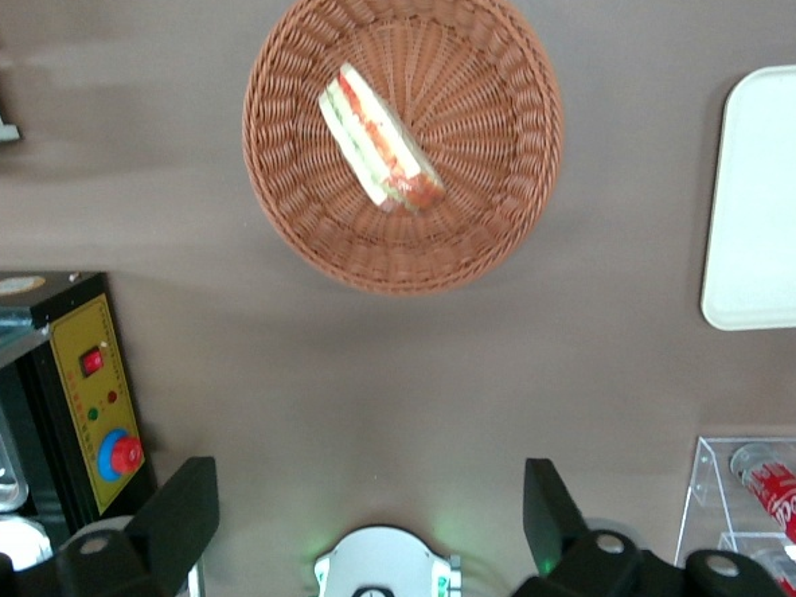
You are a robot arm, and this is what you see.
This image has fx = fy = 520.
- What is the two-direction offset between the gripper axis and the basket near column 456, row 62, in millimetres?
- It's 54 millimeters to the right and 217 millimeters up in the gripper's frame.
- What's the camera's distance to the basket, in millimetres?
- Its depth is about 489 millimeters.
